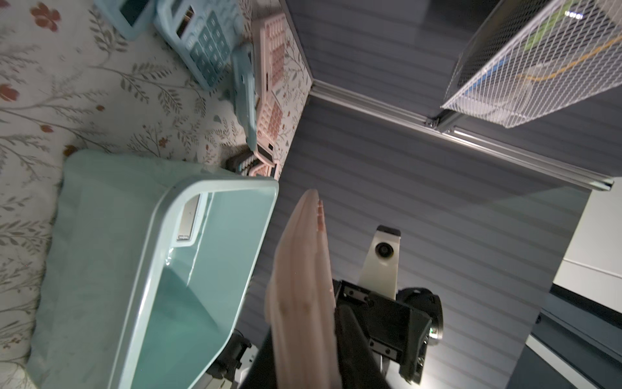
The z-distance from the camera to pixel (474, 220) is 71.2 centimetres.
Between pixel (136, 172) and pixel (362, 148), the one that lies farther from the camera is pixel (362, 148).
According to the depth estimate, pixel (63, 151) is 20.2 centimetres from the camera.
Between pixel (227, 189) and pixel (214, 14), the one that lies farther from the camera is pixel (214, 14).
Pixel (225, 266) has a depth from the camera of 37.3 centimetres.
